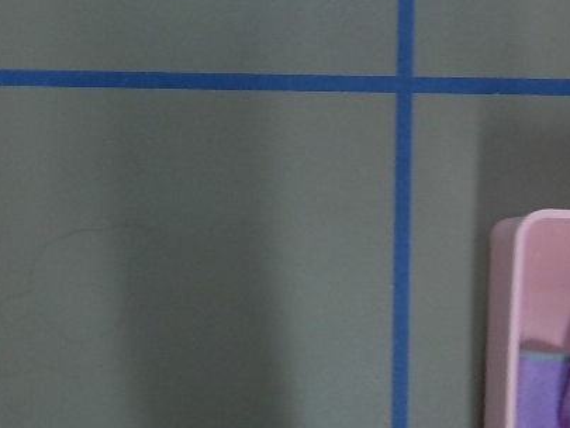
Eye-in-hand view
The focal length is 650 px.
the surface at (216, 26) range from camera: 16 inches.
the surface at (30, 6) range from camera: 16 inches.
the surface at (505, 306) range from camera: 13 inches.
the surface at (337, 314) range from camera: 16 inches.
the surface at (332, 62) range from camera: 15 inches.
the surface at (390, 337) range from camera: 15 inches.
